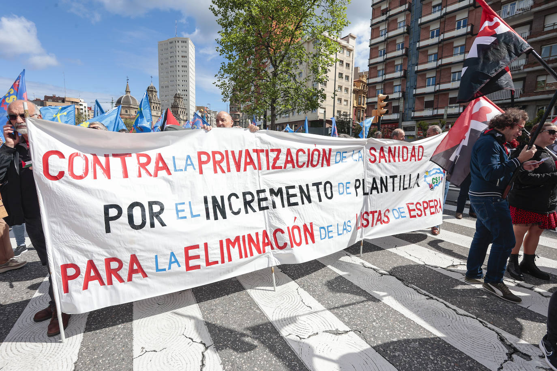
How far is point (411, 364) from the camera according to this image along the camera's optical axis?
2084mm

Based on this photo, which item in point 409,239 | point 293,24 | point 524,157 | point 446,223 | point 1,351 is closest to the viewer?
point 1,351

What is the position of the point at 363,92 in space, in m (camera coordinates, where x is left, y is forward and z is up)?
(-18.56, 60.81, 20.32)

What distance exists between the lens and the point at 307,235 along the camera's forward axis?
3557mm

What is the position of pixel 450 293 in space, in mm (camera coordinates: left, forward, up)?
(-1924, 3127, -1208)

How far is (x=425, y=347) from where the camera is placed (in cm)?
226

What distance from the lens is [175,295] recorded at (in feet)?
10.2

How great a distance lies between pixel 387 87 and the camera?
44750 mm

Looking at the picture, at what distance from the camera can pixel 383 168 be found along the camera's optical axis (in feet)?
14.6

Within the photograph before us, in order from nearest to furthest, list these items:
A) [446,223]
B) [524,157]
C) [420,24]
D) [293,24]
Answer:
[524,157]
[446,223]
[293,24]
[420,24]

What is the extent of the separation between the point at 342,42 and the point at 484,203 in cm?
5676

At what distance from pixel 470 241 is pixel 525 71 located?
113ft

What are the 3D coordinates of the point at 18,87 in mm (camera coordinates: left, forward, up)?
(5786, 6223, 2178)

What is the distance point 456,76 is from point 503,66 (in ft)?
131

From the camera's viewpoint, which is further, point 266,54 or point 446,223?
point 266,54

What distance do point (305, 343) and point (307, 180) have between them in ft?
6.31

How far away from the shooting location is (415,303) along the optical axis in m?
2.92

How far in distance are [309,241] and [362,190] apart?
4.04 feet

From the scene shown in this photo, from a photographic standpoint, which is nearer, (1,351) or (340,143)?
(1,351)

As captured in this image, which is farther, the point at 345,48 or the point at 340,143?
the point at 345,48

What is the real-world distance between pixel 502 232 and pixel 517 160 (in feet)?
2.55

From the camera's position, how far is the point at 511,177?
2.92 metres

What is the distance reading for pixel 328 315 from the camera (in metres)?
2.70
